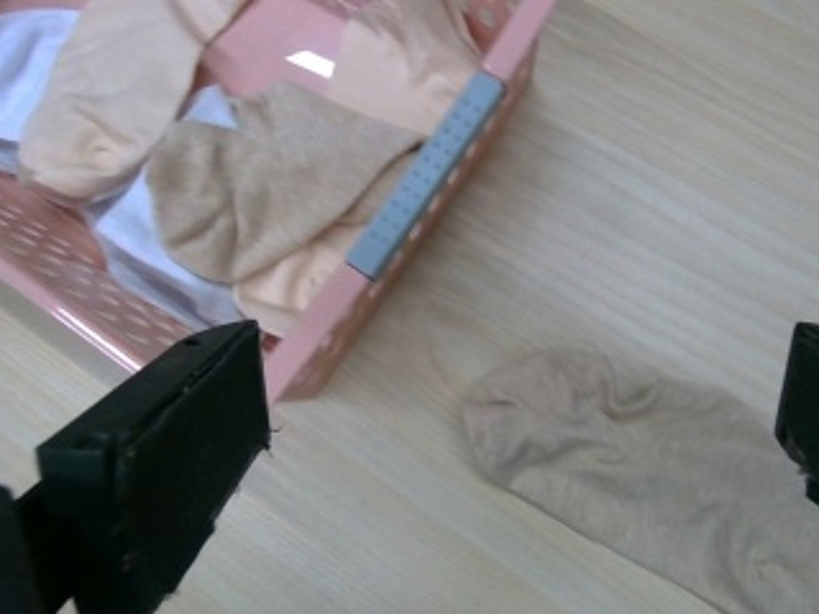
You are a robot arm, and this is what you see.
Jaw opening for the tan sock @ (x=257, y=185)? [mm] 103
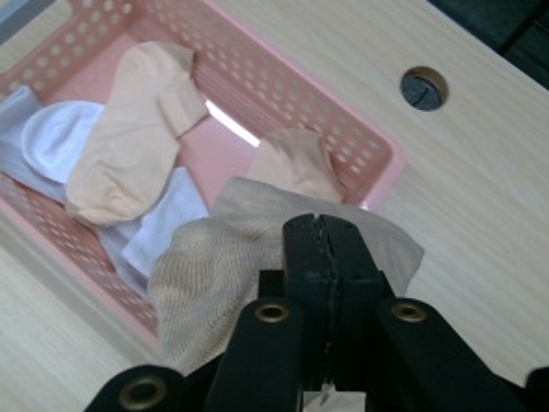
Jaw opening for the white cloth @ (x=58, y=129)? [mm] 46
